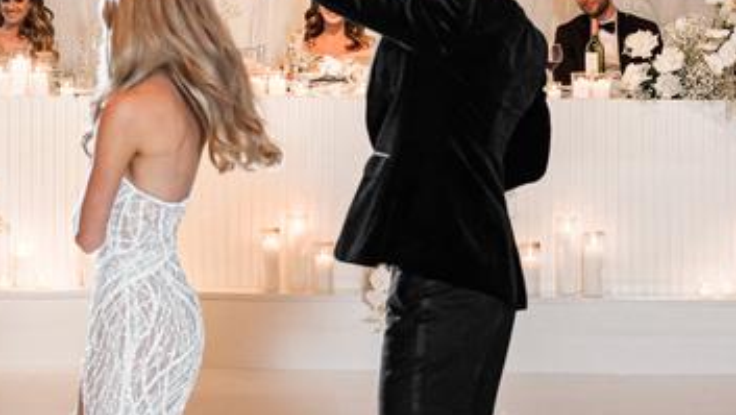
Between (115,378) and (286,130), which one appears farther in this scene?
(286,130)

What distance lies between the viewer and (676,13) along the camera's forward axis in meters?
9.94

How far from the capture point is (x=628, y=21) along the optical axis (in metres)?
8.70

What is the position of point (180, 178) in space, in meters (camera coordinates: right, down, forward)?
(-0.33, -0.05, 3.37)

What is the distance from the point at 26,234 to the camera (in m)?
6.86

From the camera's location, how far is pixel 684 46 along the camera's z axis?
6.99 m

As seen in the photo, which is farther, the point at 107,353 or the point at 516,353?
the point at 516,353

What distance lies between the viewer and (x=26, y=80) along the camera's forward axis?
7017 millimetres

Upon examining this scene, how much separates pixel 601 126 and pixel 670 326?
0.76m

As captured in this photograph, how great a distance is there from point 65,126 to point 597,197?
6.36 ft

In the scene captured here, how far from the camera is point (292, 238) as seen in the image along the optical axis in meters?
6.86

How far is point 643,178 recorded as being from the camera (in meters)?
6.94

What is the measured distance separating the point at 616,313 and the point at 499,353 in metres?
3.58

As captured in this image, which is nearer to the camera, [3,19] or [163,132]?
[163,132]

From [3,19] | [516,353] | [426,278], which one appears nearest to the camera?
[426,278]

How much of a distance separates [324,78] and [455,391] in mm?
4050

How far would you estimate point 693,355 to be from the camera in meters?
6.83

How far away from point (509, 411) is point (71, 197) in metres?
1.86

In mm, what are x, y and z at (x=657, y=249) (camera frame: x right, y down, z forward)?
(1044, 150, 6942)

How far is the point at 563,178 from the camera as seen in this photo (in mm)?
6920

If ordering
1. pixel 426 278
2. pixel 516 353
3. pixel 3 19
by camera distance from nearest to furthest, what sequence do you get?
1. pixel 426 278
2. pixel 516 353
3. pixel 3 19

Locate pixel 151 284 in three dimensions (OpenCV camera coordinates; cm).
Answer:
(-38, 14, 336)

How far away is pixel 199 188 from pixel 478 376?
372 centimetres
